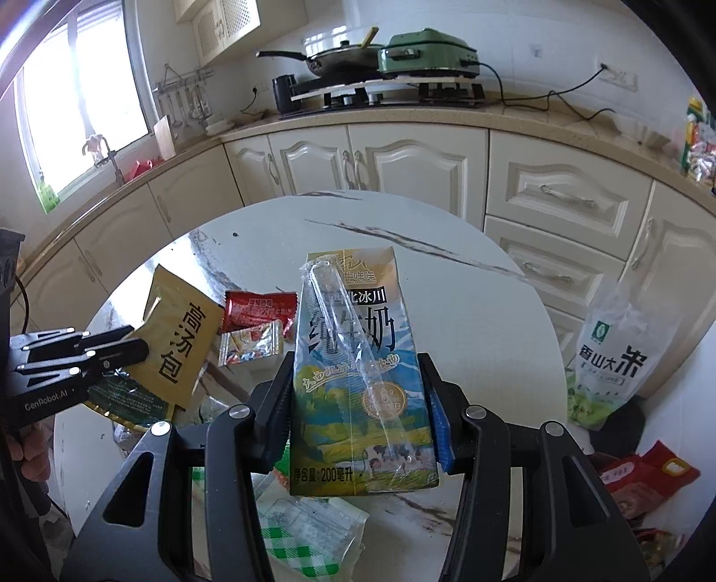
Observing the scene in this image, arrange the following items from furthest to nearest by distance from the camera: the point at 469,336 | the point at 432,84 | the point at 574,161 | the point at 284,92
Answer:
the point at 284,92 > the point at 432,84 > the point at 574,161 > the point at 469,336

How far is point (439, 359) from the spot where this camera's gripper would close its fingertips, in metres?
0.082

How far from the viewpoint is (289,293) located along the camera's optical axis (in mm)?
237

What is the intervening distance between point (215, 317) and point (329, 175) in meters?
0.820

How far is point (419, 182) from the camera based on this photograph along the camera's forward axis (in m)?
0.727

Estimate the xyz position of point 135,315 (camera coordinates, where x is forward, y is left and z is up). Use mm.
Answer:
(281, 289, -36)

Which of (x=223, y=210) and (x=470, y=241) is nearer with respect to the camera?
(x=470, y=241)

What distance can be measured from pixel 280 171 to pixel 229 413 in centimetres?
116.1

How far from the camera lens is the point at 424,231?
1.014 ft

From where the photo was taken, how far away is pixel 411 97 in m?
0.831

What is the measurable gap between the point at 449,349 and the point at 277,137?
105.6 cm

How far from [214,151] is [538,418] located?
156.2 centimetres

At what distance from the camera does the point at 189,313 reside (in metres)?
0.194

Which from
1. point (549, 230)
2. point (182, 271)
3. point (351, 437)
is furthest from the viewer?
point (549, 230)

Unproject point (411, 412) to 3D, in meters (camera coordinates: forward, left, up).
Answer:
(0.088, -0.020, -0.043)

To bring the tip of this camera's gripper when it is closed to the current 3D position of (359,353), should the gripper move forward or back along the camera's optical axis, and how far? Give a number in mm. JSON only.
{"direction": "back", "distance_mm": 22}

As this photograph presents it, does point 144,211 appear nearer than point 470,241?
No

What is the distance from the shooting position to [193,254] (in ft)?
1.211

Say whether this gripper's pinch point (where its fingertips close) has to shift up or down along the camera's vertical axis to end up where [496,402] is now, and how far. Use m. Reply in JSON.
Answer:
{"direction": "down", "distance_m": 0.037}

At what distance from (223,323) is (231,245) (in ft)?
0.584

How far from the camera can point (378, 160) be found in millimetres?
761

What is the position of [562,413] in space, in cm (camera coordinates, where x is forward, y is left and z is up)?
(12.9, -13.6, -8.2)

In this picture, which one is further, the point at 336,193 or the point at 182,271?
the point at 336,193

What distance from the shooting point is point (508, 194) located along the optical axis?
1.913ft

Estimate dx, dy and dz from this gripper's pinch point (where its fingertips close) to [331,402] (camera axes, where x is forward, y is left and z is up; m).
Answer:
(-0.035, 0.009, -0.004)

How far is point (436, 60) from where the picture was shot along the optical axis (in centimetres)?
53.9

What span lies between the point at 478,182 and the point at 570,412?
0.762 m
